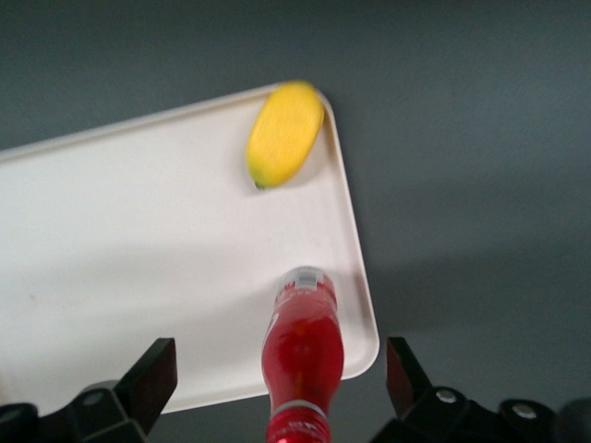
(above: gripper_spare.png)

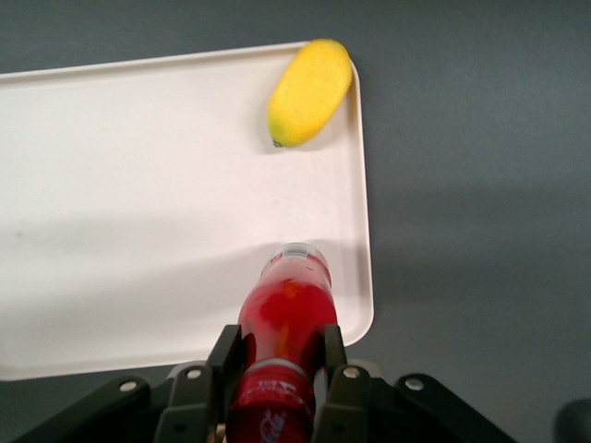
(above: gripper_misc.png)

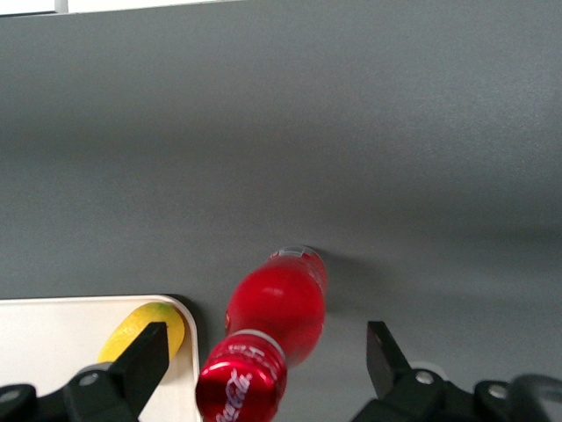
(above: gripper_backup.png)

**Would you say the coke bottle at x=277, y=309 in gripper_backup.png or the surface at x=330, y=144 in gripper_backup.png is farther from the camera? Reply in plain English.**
The surface at x=330, y=144 in gripper_backup.png lies farther out.

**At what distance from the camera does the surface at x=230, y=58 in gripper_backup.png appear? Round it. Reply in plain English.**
That's 0.29 metres.

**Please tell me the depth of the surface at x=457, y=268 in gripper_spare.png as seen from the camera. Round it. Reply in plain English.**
The surface at x=457, y=268 in gripper_spare.png sits about 0.33 metres away.

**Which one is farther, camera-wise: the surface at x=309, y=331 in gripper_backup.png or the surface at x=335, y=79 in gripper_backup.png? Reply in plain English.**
The surface at x=335, y=79 in gripper_backup.png is further.

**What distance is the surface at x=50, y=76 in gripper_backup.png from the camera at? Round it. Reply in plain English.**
0.30 metres.

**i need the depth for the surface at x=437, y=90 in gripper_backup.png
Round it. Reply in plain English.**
Roughly 0.27 metres from the viewpoint.

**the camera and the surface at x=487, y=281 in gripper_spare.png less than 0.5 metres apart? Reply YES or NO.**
YES

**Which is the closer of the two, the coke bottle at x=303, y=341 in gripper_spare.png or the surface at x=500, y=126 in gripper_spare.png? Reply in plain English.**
The coke bottle at x=303, y=341 in gripper_spare.png, I think.

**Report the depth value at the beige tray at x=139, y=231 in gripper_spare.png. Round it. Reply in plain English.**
The camera is 0.32 metres from the beige tray at x=139, y=231 in gripper_spare.png.

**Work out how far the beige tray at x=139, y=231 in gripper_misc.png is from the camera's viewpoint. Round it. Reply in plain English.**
0.32 metres or so.

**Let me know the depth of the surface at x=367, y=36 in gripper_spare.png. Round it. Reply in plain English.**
That's 0.29 metres.

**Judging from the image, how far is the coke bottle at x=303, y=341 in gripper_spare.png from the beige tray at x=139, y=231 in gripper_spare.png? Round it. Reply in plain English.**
0.20 metres

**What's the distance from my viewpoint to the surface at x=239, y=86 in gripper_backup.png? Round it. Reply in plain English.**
Estimated at 0.29 metres.

